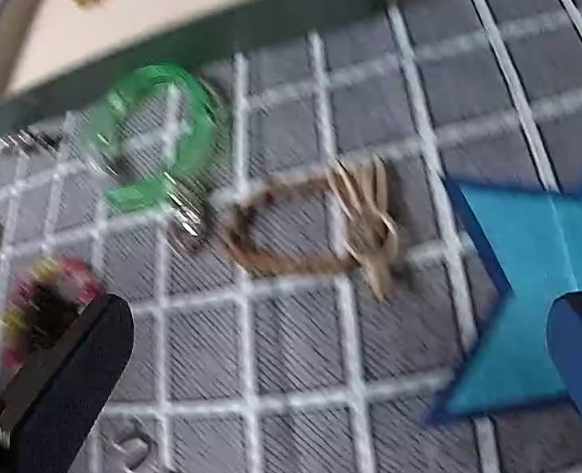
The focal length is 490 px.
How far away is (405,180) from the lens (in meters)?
0.177

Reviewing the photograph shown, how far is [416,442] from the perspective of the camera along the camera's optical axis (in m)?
0.146

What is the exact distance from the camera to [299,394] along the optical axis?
16.6 cm

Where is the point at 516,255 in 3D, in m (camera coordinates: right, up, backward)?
(0.075, -0.008, -0.152)

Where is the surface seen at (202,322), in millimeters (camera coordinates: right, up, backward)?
(-35, -34, -190)

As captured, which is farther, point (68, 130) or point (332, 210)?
point (68, 130)

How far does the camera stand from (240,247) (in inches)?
7.56

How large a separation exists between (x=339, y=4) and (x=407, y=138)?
7.3 centimetres

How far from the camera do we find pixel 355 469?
0.494ft

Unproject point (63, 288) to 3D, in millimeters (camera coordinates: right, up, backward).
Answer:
(-111, -28, -223)

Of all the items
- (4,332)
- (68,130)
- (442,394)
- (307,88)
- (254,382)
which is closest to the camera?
(442,394)

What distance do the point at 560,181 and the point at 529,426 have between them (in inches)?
3.34

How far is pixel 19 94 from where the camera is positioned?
0.820 feet

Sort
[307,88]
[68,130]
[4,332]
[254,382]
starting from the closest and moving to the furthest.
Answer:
[254,382], [307,88], [4,332], [68,130]

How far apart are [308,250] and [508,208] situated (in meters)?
0.074

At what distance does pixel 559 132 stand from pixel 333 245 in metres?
0.094

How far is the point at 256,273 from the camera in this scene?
187 millimetres

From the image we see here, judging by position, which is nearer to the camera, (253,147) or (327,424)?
(327,424)

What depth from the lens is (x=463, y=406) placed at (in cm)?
14.5

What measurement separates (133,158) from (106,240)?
44mm

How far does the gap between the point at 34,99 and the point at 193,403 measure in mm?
196

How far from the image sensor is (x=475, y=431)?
0.460ft

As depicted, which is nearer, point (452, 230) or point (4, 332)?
point (452, 230)
